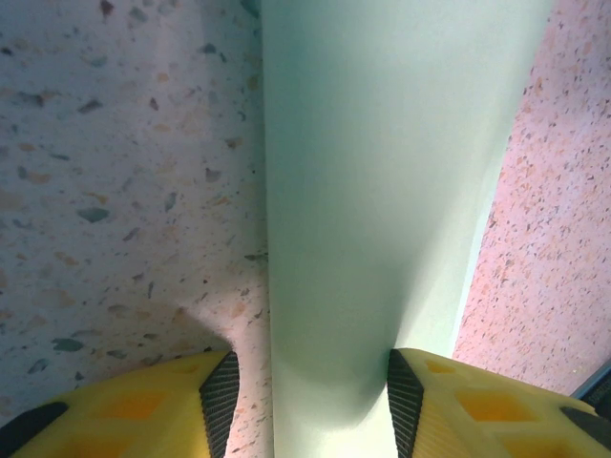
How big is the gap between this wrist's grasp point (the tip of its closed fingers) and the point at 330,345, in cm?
1.0

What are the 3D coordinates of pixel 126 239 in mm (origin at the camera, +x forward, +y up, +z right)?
(67, -2, -32)

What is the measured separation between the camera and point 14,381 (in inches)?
2.63

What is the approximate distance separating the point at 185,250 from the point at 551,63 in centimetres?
11.8

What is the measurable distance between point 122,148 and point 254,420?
0.08 m

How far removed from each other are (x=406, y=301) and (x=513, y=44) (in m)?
0.08

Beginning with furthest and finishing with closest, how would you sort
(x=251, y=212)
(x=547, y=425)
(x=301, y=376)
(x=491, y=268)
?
(x=491, y=268) → (x=301, y=376) → (x=251, y=212) → (x=547, y=425)

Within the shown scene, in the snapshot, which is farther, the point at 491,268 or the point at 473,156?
the point at 491,268

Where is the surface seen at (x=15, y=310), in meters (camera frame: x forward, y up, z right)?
(0.062, -0.014, -0.049)

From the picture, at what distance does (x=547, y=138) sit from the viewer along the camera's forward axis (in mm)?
127

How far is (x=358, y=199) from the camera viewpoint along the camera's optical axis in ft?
0.28

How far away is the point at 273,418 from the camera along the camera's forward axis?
0.11 m

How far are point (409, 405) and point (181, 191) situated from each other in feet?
0.20

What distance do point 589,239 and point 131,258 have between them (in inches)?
8.33

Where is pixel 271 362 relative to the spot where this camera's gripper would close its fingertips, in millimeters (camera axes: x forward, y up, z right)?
(7, -2, -10)

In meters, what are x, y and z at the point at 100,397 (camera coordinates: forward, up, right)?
(0.064, -0.029, -0.036)

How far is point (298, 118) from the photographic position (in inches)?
2.85

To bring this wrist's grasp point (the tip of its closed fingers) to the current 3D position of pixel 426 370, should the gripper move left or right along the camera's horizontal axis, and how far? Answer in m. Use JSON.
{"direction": "right", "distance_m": 0.023}

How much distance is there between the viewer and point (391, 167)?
0.09 m

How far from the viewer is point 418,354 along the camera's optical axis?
0.08 metres

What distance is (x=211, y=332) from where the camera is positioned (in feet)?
0.28

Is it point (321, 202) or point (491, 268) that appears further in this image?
point (491, 268)

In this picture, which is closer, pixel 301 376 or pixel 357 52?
pixel 357 52

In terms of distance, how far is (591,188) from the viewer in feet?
0.53

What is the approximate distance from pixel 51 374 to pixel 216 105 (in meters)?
0.06

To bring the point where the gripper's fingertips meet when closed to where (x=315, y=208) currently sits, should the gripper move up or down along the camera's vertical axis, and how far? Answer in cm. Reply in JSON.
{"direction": "up", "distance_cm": 3.9}

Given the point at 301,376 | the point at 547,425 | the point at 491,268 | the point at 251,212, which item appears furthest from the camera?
the point at 491,268
